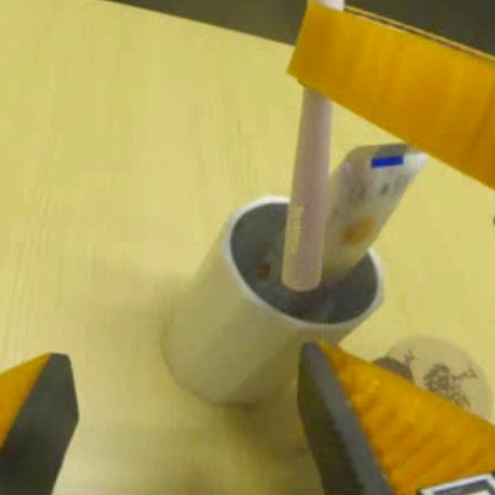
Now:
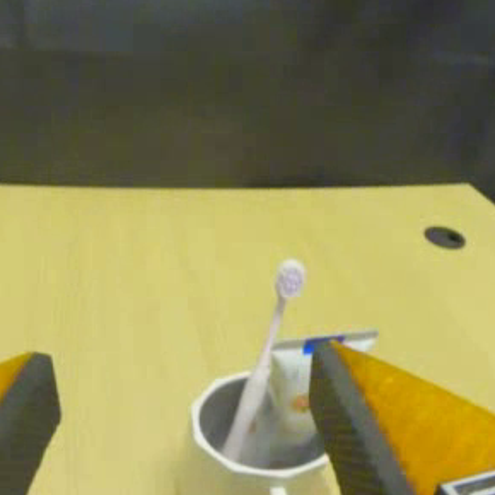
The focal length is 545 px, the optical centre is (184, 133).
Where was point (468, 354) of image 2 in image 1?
out of view
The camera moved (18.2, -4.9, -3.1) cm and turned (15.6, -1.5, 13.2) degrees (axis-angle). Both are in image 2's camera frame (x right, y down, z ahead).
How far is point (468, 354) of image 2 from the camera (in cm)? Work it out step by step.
Match in image 1: out of view, so can't triangulate
Estimated depth: about 43.0 cm
